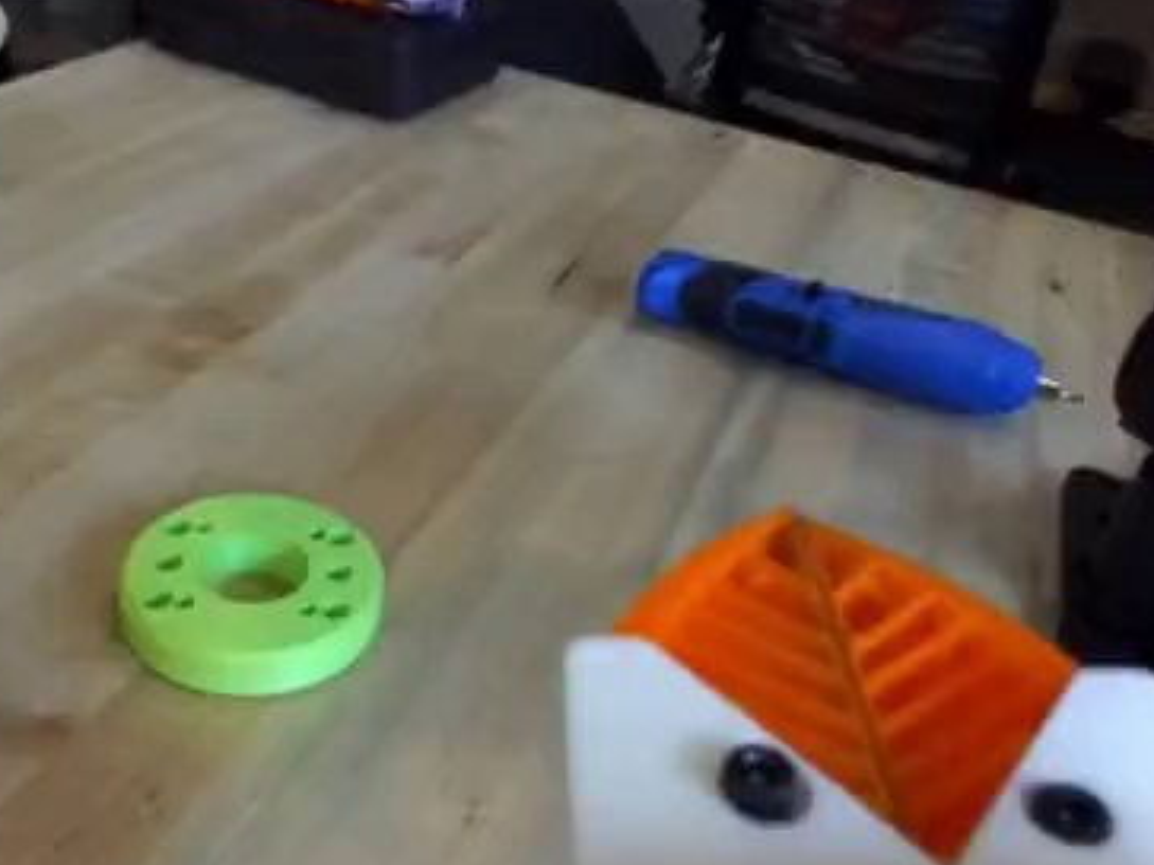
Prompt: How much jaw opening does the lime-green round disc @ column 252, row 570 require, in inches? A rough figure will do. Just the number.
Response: 3

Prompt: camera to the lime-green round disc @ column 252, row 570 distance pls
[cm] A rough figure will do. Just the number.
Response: 42

